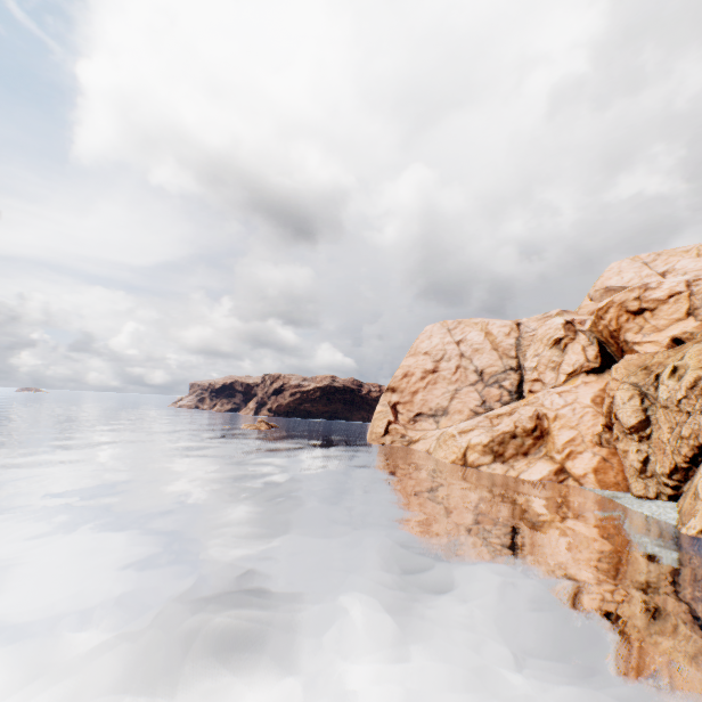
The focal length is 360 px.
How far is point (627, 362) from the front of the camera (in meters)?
39.4

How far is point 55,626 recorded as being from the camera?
473 inches

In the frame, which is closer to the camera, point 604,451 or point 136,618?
point 136,618

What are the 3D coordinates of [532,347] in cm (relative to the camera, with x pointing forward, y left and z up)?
(6282, -3127, 52)

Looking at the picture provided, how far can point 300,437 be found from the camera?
7051 centimetres

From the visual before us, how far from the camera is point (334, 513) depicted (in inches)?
1000

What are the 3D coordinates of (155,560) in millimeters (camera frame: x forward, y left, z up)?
(17026, 9185, -9874)

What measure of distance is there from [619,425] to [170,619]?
1592 inches

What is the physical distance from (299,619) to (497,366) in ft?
220

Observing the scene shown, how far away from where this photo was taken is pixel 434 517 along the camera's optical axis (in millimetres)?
25586

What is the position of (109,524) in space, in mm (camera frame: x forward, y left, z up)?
(20932, 13919, -10092)

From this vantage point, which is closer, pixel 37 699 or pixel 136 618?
pixel 37 699

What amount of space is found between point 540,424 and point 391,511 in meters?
29.1

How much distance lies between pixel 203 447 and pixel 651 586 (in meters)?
49.1

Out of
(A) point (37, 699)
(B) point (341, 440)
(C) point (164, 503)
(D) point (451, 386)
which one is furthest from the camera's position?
(D) point (451, 386)

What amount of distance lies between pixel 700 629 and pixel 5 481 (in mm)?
43336

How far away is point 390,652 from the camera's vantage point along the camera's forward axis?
38.4 feet

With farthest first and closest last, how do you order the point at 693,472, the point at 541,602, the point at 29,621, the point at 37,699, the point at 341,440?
the point at 341,440, the point at 693,472, the point at 541,602, the point at 29,621, the point at 37,699

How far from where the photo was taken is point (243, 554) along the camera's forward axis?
59.4ft

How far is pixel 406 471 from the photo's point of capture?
138 feet

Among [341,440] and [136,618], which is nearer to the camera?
[136,618]

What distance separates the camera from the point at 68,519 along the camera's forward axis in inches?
845

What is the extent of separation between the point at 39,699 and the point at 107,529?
12429 mm
